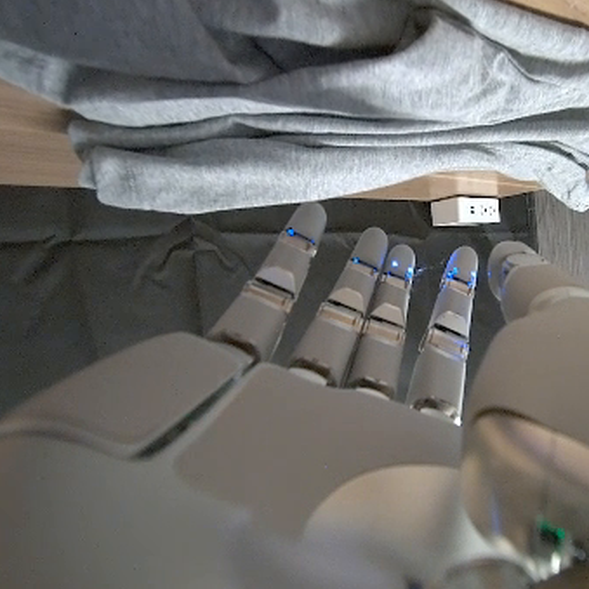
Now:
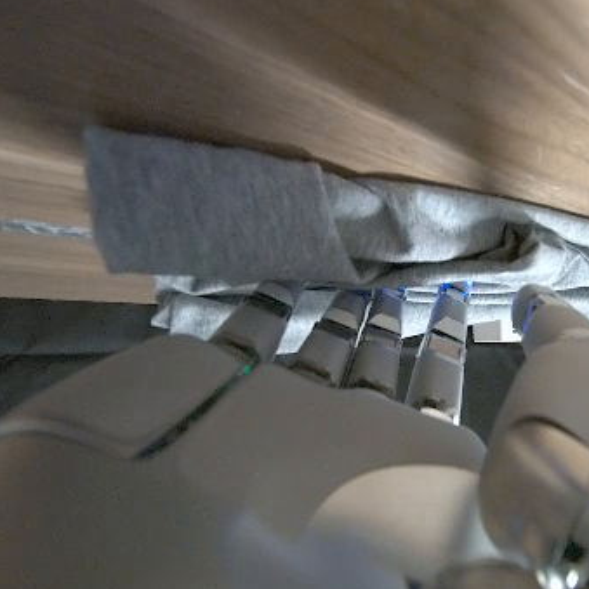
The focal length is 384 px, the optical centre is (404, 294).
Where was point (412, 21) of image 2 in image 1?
out of view
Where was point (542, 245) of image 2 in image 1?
[448, 22]
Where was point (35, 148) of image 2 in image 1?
out of view
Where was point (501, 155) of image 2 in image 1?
out of view
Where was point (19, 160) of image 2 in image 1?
out of view
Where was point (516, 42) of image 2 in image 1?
out of view
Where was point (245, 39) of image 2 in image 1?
out of view
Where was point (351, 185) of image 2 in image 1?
out of view
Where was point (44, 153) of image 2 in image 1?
out of view
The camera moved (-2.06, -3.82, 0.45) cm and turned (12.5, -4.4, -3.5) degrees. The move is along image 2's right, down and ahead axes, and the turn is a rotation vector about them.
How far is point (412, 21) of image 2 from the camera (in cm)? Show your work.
Match in image 1: out of view, so can't triangulate
Estimated depth: about 6.9 cm
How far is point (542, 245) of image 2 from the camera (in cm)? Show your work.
Match in image 1: (448, 22)
Lens distortion: small, but non-square pixels can throw off triangulation
Estimated depth: about 14.2 cm
